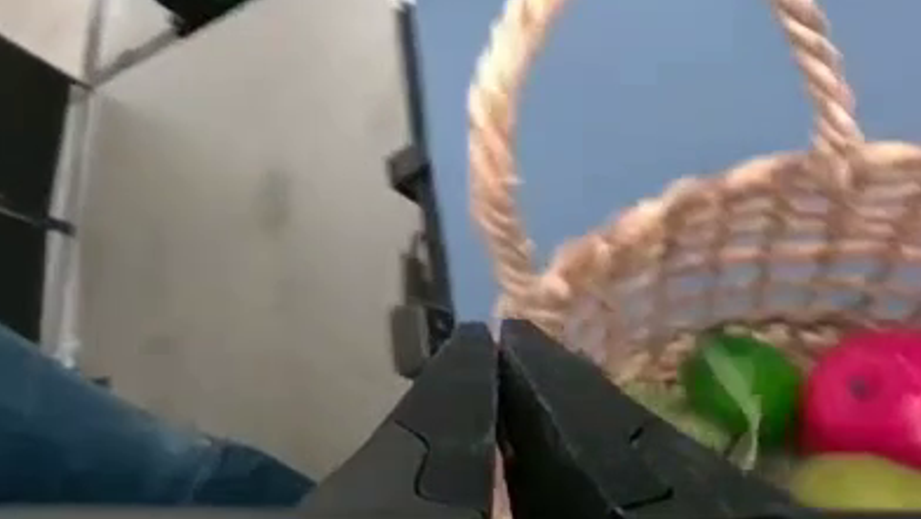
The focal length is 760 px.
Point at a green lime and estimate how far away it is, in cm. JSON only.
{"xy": [738, 376], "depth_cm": 35.5}
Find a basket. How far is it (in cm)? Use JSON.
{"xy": [854, 231], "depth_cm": 30.9}
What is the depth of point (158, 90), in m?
2.335
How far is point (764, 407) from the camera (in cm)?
34.5
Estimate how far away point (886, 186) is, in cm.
27.3
